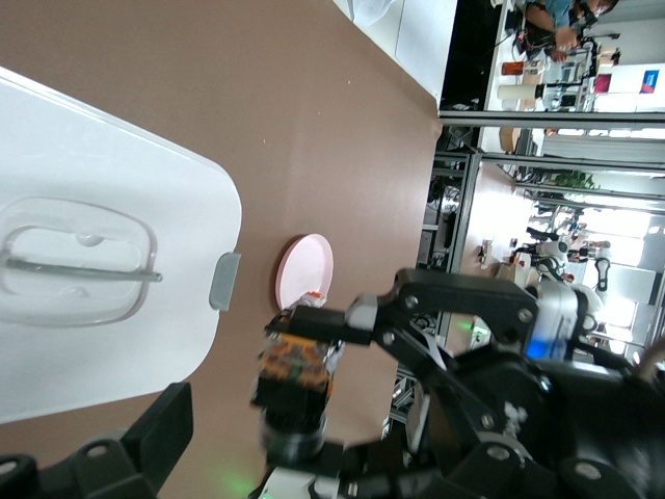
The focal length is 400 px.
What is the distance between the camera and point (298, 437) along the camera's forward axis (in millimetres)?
221

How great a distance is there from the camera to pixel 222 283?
436mm

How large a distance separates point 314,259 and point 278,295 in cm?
12.0

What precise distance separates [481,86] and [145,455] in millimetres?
2101

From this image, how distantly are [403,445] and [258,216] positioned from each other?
514 mm

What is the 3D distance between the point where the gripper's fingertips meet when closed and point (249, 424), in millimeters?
687

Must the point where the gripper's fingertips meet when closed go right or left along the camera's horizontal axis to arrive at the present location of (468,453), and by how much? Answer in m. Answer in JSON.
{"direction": "right", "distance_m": 0.047}

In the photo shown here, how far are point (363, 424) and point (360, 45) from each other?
1070 millimetres

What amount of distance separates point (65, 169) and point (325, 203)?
1.945ft

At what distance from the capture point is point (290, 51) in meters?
0.678

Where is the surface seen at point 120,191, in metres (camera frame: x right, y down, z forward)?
(-0.176, -0.051, 0.326)

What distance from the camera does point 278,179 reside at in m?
0.713

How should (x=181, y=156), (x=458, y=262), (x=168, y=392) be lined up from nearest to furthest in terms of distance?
(x=168, y=392)
(x=181, y=156)
(x=458, y=262)

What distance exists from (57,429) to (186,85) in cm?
45.1

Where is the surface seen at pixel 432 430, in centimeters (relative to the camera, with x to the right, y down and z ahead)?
(3.5, 6.3, 14.4)

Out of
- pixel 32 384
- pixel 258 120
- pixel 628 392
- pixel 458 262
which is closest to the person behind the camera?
pixel 628 392

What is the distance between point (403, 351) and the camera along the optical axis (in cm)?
21.7

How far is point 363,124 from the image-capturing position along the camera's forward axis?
92.1 centimetres

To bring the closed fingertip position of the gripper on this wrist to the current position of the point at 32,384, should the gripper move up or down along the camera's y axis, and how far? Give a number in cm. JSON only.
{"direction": "down", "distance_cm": 3.4}

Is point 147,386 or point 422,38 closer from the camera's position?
point 147,386

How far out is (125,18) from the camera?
0.445 metres

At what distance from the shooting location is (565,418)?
18.7cm

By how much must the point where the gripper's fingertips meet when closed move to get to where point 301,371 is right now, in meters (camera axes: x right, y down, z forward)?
(-0.008, 0.002, 0.055)

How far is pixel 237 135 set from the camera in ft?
2.019

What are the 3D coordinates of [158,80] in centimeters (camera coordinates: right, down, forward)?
(-21.9, -21.4, 49.3)

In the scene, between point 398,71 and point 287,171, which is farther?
point 398,71

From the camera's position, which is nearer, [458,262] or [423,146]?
[423,146]
